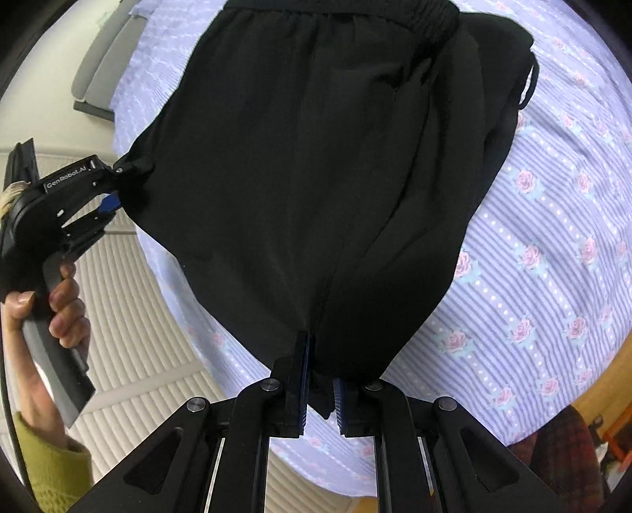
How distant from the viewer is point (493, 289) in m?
0.154

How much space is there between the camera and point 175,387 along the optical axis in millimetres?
676

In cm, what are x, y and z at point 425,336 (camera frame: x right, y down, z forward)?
(8.5, 5.3, 17.8)

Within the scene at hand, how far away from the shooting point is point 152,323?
31.38 inches

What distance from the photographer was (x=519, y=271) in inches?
5.60

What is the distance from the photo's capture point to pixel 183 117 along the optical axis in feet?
0.542

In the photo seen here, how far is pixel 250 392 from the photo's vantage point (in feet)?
0.240

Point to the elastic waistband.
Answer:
[343,10]

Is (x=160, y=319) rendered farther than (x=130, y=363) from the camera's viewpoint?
Yes

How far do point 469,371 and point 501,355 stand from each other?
31mm

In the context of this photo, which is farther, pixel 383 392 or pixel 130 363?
pixel 130 363

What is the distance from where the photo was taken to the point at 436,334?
0.175m

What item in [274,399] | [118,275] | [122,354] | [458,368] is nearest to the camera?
[274,399]

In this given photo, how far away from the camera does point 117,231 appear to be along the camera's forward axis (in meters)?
0.935

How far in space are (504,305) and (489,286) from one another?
2.2cm

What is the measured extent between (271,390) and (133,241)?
53.19 inches

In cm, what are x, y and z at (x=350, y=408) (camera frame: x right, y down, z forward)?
(1.0, 4.7, 7.3)

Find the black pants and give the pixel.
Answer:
(316, 177)

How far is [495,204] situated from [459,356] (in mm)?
126
